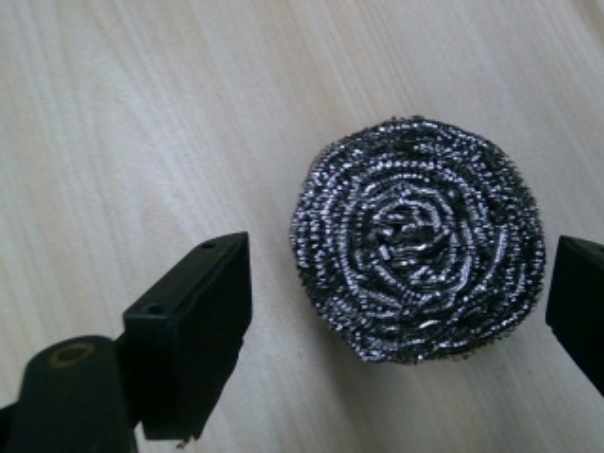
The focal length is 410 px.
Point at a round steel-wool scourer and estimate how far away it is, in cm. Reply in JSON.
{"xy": [417, 239], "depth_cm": 9.0}
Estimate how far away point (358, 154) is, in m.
0.095
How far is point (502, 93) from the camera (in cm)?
12.9
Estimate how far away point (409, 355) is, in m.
0.091
